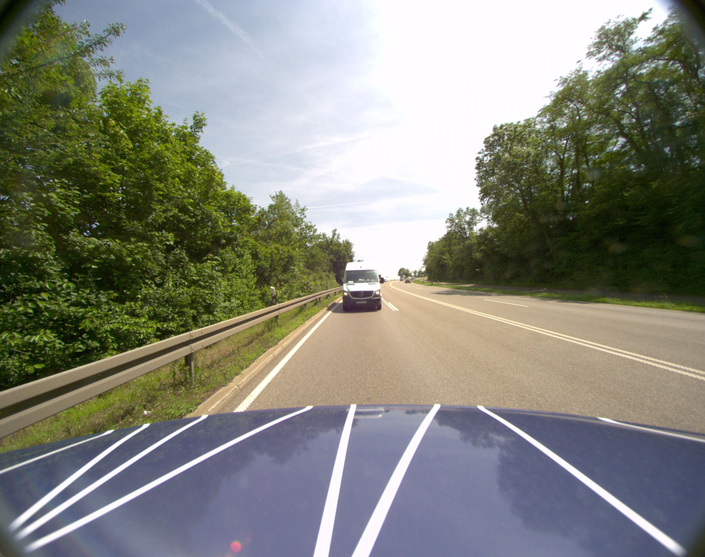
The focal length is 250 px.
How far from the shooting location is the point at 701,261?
584 inches

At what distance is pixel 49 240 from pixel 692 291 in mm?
28386

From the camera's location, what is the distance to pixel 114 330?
4.49 m

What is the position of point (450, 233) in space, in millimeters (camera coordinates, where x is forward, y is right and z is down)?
(53966, 21144, -10367)

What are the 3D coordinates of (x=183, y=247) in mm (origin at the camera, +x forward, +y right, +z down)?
(7427, -5118, -1025)

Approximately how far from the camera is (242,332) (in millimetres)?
5213

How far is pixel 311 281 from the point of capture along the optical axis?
20.0m

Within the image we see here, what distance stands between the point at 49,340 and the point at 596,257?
31.3m

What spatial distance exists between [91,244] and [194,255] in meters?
4.45

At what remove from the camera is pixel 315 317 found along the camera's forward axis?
420 inches

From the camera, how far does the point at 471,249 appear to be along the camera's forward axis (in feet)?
155

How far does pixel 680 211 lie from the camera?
14789mm

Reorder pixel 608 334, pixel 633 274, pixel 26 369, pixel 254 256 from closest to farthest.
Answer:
pixel 26 369 < pixel 608 334 < pixel 254 256 < pixel 633 274

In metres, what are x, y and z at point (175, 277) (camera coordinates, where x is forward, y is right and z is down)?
(7.40, -5.34, -0.12)

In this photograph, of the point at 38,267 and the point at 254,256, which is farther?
the point at 254,256

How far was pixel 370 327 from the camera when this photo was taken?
8688 mm

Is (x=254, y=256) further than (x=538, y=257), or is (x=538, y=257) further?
(x=538, y=257)

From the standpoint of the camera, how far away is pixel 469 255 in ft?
168

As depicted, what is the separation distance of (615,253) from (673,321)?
15.4m

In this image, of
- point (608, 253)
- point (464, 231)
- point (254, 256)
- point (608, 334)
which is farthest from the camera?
point (464, 231)

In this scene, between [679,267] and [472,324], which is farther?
[679,267]

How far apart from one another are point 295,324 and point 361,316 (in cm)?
321

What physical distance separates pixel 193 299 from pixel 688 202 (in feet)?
85.3
